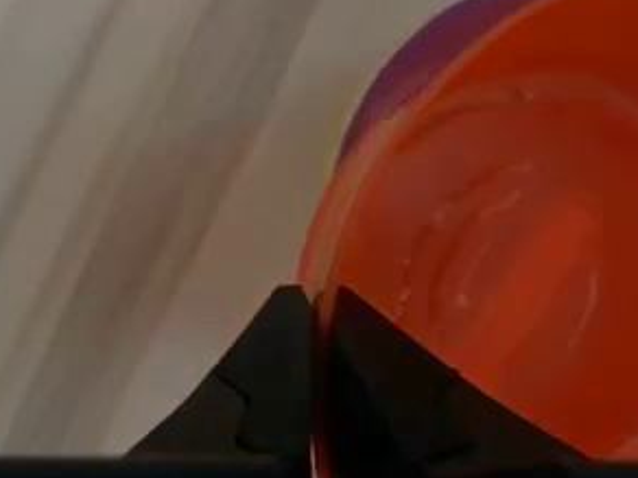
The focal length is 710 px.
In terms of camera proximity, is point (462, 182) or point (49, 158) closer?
point (462, 182)

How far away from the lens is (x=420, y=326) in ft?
0.484

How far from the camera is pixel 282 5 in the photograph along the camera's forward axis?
200mm

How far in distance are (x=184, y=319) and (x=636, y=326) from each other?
114 mm

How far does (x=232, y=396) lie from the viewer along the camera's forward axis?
0.232 ft

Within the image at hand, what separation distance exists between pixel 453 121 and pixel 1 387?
5.39 inches

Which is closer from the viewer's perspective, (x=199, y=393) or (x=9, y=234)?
(x=199, y=393)

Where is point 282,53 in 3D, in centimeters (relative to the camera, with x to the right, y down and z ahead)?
(-1.1, -5.3, 20.1)

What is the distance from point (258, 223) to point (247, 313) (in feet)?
0.085

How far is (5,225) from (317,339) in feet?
0.413

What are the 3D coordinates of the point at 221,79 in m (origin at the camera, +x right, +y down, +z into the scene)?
(-0.028, -0.045, 0.197)

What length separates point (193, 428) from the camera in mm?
64

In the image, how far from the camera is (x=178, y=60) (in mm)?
193

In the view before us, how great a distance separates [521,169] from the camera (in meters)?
0.149

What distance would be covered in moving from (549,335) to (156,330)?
0.339 feet

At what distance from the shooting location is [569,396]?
15.6cm

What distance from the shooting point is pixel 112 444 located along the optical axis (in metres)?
0.196

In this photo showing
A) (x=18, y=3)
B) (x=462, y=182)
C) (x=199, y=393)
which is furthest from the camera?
(x=18, y=3)

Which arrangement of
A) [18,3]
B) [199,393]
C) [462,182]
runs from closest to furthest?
[199,393]
[462,182]
[18,3]

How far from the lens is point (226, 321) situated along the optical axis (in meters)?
0.202

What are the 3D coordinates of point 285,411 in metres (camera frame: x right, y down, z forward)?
(-0.003, 0.016, 0.068)

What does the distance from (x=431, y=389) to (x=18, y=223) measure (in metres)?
0.145

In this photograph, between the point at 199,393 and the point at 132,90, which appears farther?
the point at 132,90
